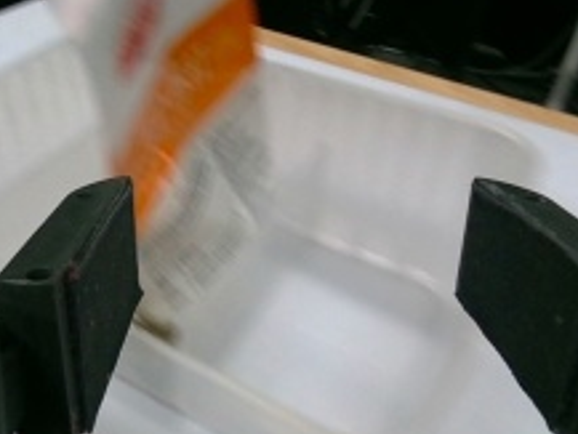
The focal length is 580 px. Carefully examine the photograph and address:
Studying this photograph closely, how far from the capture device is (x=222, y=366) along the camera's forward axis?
256mm

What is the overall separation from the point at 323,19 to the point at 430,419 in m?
1.711

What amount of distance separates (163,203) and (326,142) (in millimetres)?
109

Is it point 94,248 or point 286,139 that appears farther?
point 286,139

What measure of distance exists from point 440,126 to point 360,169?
45 mm

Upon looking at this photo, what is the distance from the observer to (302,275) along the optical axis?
11.79 inches

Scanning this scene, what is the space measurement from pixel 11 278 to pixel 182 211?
0.144 meters

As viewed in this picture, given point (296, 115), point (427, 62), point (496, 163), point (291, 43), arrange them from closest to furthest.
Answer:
point (496, 163)
point (296, 115)
point (291, 43)
point (427, 62)

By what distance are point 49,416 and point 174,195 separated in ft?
0.458

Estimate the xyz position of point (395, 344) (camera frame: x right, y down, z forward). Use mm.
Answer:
(48, 58, 272)

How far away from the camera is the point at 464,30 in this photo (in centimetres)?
160.9

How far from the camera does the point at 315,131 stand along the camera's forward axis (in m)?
0.284

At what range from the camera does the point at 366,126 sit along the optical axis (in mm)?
271

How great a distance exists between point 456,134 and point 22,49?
386 millimetres

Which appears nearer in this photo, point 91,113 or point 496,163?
point 496,163

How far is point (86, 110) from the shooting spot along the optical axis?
0.309 m

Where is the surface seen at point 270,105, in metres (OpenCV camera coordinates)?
(-0.010, -0.056, 0.286)

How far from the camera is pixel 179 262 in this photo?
8.22 inches

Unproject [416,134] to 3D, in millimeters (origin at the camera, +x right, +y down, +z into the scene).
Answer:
(57, -37, 263)

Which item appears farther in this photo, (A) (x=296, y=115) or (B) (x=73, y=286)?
(A) (x=296, y=115)

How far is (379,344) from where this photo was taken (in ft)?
0.889

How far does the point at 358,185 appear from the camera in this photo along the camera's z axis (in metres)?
0.289

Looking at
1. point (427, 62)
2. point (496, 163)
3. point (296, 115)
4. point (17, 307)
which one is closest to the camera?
point (17, 307)
